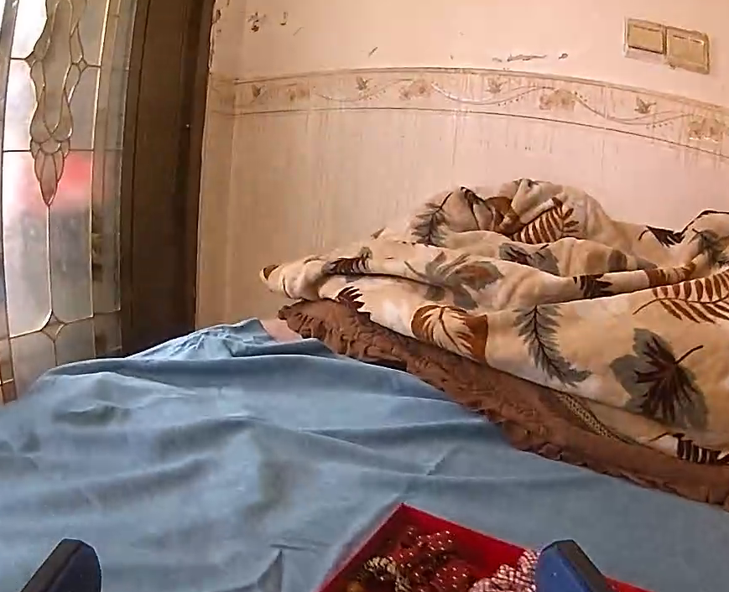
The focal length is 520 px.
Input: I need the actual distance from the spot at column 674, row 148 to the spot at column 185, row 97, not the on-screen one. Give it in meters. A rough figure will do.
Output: about 1.07 meters
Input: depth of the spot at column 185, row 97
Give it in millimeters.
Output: about 1149 millimeters
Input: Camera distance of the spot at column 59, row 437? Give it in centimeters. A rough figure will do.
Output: about 47 centimeters
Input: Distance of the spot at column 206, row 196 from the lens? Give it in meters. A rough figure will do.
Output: about 1.26 meters
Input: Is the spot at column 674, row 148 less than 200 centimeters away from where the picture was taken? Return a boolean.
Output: true
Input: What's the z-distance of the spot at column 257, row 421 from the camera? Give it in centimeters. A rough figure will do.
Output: about 55 centimeters
